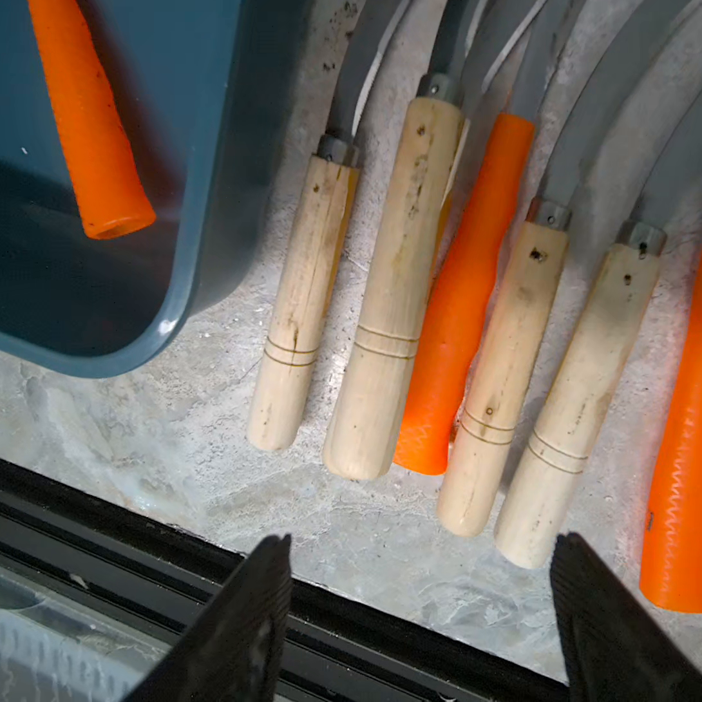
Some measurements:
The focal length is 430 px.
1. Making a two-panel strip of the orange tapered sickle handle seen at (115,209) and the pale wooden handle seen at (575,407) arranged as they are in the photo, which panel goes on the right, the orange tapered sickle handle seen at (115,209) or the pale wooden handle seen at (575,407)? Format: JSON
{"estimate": "the pale wooden handle"}
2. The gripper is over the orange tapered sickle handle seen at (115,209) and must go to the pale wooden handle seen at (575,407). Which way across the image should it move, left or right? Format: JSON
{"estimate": "right"}
